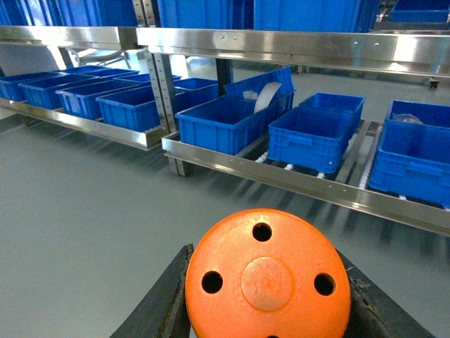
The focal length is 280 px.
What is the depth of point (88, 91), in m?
2.154
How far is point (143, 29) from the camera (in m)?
1.226
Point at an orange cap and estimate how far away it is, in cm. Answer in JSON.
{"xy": [267, 278], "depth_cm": 6.9}
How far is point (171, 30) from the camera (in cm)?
114.3
